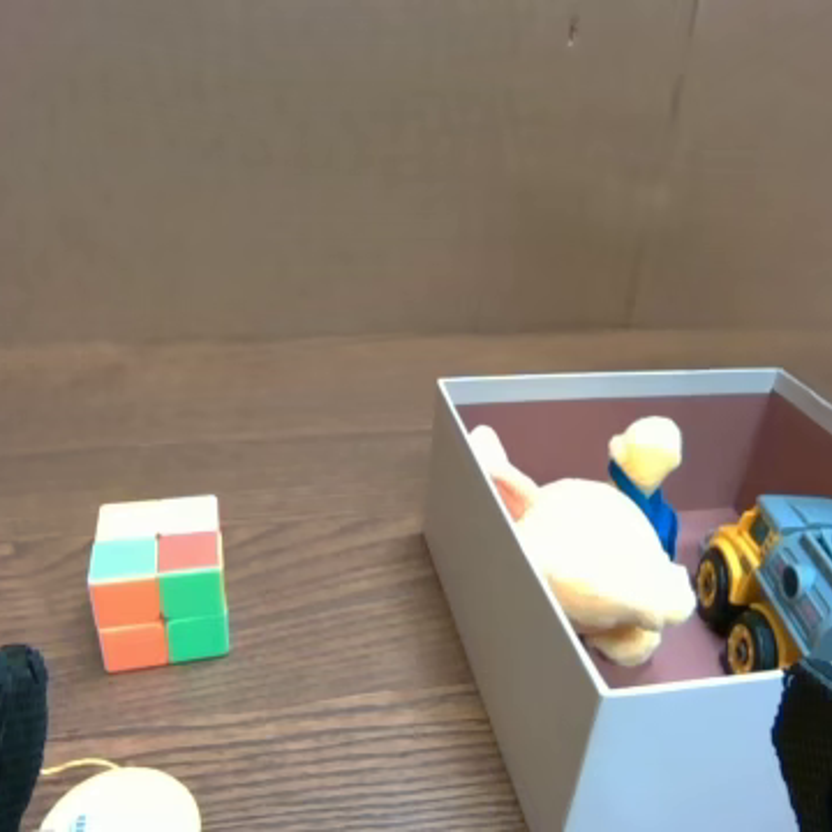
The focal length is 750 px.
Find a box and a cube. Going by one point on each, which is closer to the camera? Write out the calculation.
Box: at (636, 747), depth ≈ 21.6 cm
Cube: at (160, 604), depth ≈ 29.1 cm
Depths: 21.6 < 29.1
Closer: box
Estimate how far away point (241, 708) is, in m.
0.295
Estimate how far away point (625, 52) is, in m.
0.564
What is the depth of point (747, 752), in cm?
23.1
